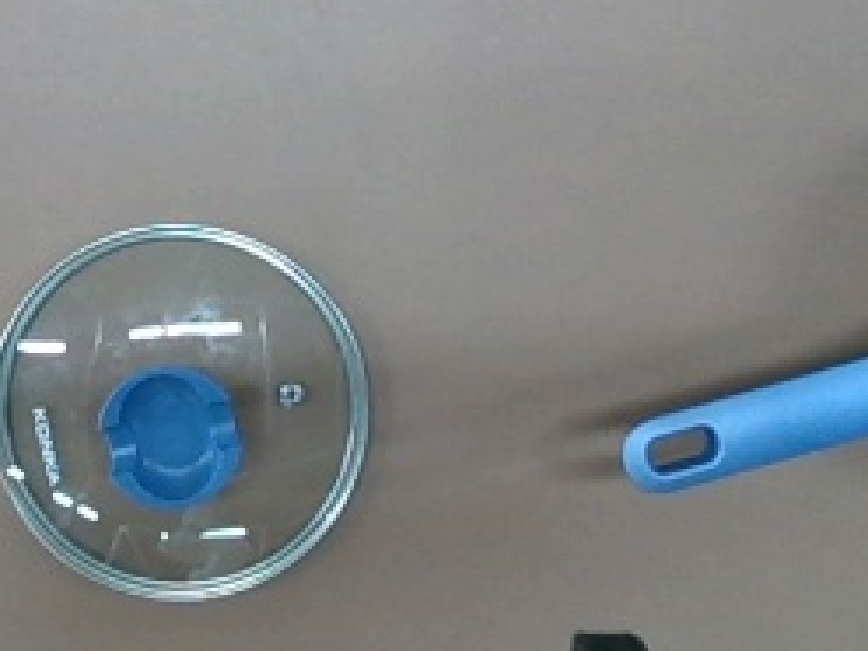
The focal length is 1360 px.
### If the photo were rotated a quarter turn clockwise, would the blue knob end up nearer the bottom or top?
top

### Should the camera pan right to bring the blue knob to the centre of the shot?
no

